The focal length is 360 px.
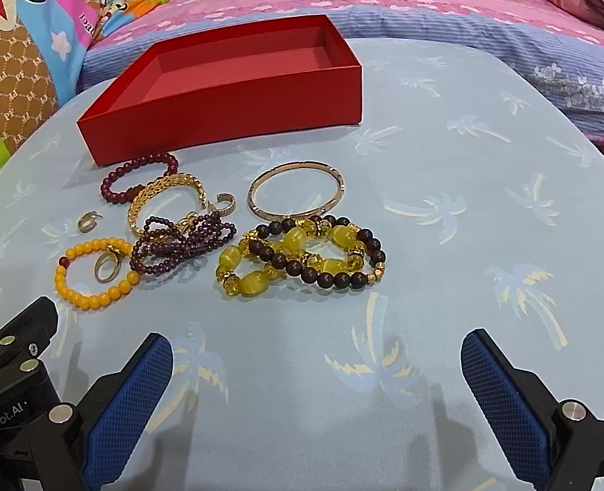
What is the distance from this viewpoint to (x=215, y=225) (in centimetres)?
20.3

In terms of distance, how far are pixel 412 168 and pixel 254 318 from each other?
0.484ft

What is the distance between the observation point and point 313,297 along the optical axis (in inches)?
6.91

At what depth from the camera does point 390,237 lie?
19.6 centimetres

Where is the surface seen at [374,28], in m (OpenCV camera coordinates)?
(0.108, -0.334, 0.472)

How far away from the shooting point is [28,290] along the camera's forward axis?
0.20 meters

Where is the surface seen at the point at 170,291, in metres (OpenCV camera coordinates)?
(-0.072, 0.025, 0.187)

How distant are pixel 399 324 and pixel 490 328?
0.147 feet

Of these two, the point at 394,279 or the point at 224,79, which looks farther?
the point at 224,79

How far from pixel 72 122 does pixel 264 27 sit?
28.4 cm

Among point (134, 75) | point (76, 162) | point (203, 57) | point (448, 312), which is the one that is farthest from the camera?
point (203, 57)

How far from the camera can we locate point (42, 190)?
0.28 meters

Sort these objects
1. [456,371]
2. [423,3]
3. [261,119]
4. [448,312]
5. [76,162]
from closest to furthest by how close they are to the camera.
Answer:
[456,371]
[448,312]
[261,119]
[76,162]
[423,3]

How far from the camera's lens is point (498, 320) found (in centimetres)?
15.2

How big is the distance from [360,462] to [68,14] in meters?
0.76

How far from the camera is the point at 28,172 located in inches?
12.25

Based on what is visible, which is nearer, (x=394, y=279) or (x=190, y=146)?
(x=394, y=279)

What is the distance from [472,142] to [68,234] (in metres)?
0.32

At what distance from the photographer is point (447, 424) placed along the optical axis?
124 millimetres

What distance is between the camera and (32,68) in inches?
14.85

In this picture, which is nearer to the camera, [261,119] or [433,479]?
[433,479]

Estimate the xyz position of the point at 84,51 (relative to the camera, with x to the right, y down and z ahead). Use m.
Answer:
(-0.411, -0.357, 0.508)

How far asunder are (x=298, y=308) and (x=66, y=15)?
2.227 ft
